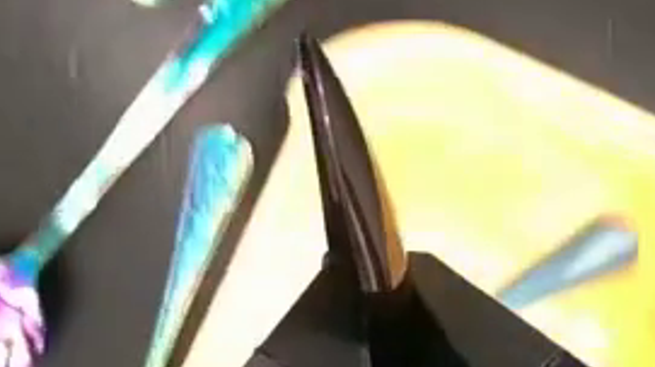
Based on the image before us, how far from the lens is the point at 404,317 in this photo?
9.2 cm

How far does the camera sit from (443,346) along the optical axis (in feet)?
0.257

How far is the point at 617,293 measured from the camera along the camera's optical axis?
26.3 cm

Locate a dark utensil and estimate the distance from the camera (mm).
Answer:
[334,153], 96 mm

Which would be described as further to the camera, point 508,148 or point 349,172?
point 508,148

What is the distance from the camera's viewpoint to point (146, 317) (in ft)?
0.917

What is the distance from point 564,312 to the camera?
0.266 meters

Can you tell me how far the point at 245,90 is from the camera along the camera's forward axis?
0.265 metres

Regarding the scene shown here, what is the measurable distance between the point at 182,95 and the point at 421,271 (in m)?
0.184

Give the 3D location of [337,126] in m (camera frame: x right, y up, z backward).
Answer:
(0.001, 0.007, -0.096)

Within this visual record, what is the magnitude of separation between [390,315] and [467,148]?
175 mm

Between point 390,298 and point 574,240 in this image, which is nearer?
point 390,298

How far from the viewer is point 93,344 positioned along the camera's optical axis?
283 millimetres

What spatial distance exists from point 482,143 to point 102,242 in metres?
0.136

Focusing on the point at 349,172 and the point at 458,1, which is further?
the point at 458,1

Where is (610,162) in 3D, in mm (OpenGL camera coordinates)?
(91, 7, -252)

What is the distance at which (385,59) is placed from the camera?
0.226 metres
